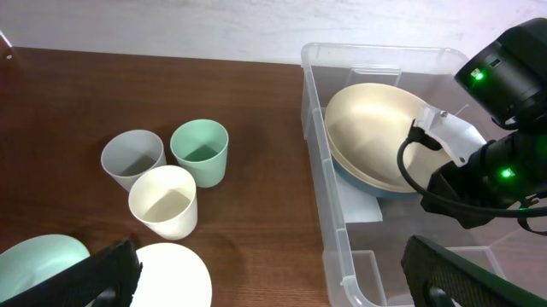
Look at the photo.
(1) What's the distance from my viewpoint to point (x=374, y=143)?
Solution: 0.480 meters
(2) Of point (x=142, y=253) and point (x=385, y=173), is the latter farther from the camera? Reply YES or NO.
Solution: YES
(3) Give the 3D distance separating point (x=395, y=163) and point (x=142, y=253).
Solution: 0.393 meters
(4) Camera-to-point (x=224, y=43) range?
Solution: 0.597 meters
(5) Work out which of point (x=431, y=184) and point (x=381, y=257) is closer to the camera.
Solution: point (x=431, y=184)
